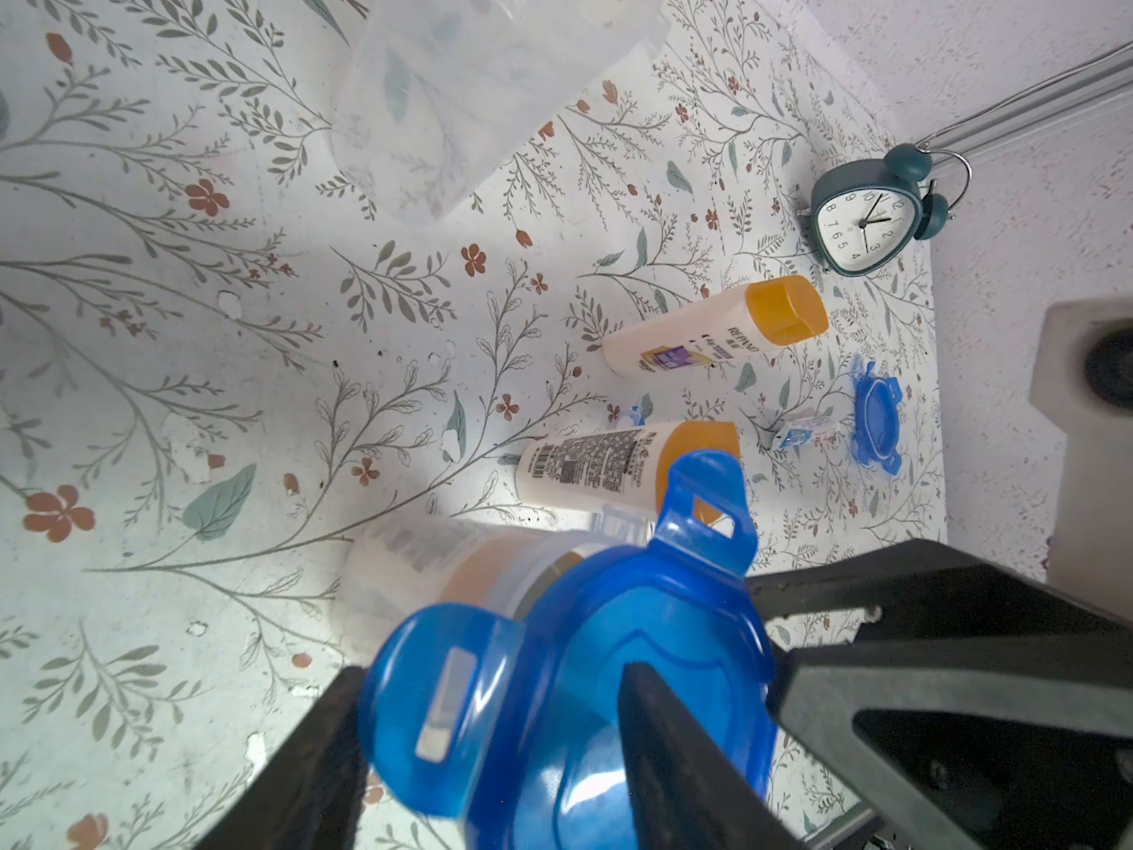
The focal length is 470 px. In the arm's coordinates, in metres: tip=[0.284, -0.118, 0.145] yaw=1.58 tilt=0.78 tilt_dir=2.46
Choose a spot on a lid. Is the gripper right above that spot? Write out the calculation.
Lid: at (491, 695)
Going straight down, the gripper lands at: (508, 689)
Offset right in the image ~ -0.008 m
Offset up in the image ~ 0.003 m
Image right, in the arm's axes = (cos(yaw), sin(yaw)) = (cos(1.58), sin(1.58)) = (-0.009, 1.000)
Image up, in the arm's axes = (-sin(yaw), cos(yaw)) = (-1.000, -0.009)
Move = offset right * image right + offset up * image up = -0.008 * (-0.009, 1.000) + 0.003 * (-1.000, -0.009) = (-0.003, -0.008) m
Target = tip + move = (0.284, -0.118) + (-0.003, -0.008) = (0.281, -0.126) m
Distance to move = sqrt((-0.003)**2 + (-0.008)**2) = 0.009 m
Lined up (within 0.02 m)? 0.009 < 0.02, so yes
